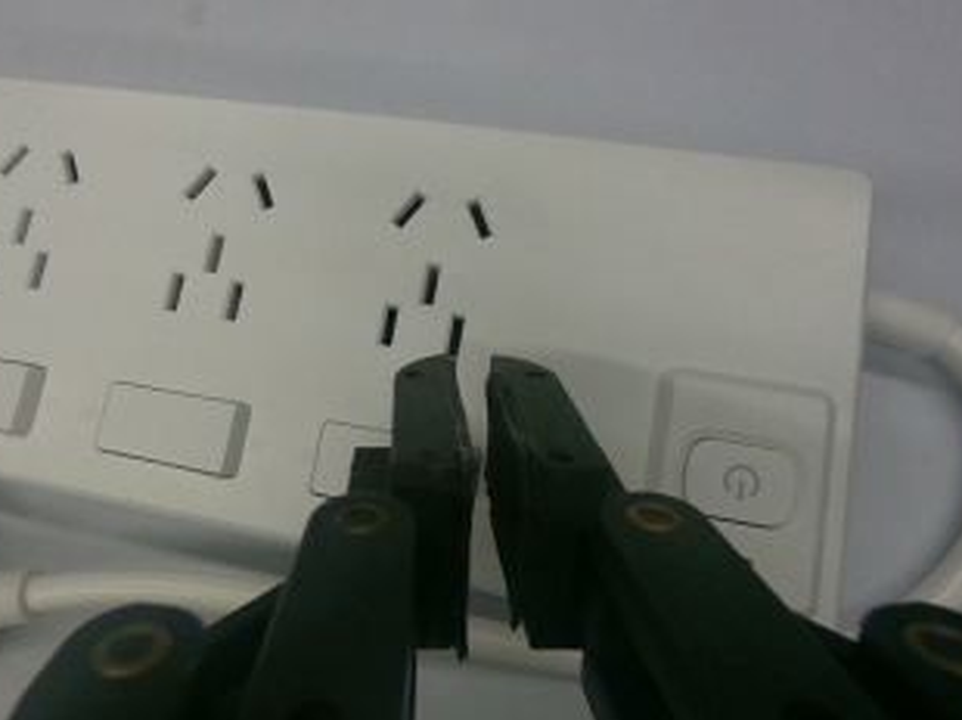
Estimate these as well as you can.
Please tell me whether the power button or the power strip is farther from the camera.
power strip
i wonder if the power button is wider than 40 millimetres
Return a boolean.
false
